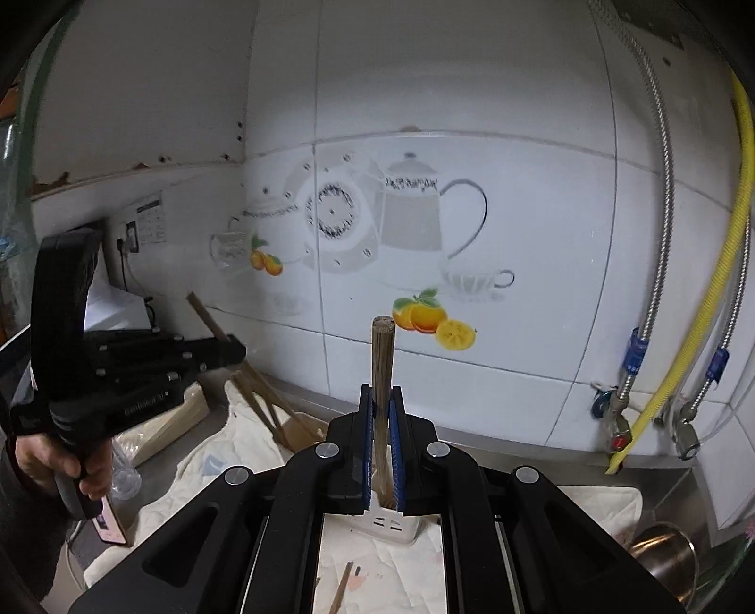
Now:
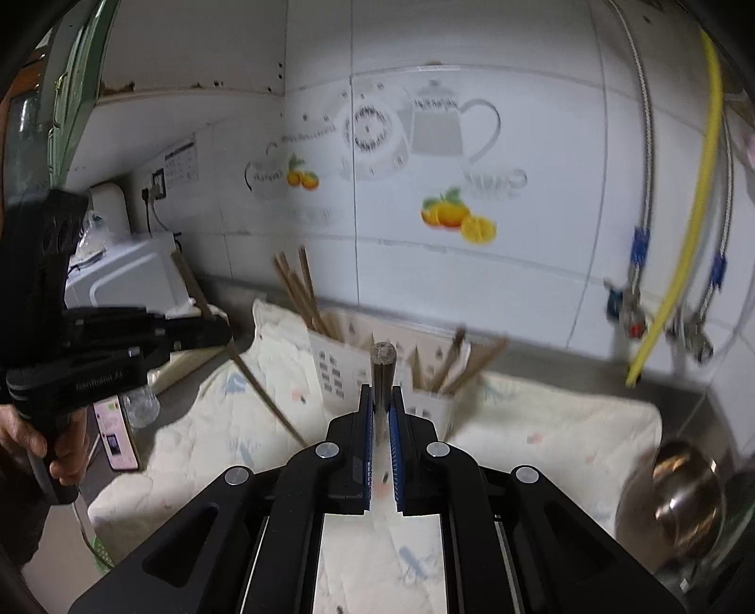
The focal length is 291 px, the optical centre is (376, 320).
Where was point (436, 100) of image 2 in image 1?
[411, 179]
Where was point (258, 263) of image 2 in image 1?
hidden
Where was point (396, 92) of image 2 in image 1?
[365, 166]
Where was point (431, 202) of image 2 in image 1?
[403, 303]
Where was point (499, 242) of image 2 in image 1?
[477, 347]
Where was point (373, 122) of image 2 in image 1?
[338, 203]
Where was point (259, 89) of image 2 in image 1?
[214, 158]
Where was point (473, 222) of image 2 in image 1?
[450, 326]
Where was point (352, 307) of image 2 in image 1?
[323, 400]
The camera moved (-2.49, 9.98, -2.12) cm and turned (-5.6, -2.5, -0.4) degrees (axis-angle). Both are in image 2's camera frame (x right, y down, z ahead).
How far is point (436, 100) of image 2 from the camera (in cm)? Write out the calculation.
In image 1: (411, 179)
Lens distortion: too large to triangulate
Depth ≈ 27.6 cm
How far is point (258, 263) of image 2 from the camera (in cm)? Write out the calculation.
In image 1: hidden, so can't triangulate
Depth ≈ 54.0 cm
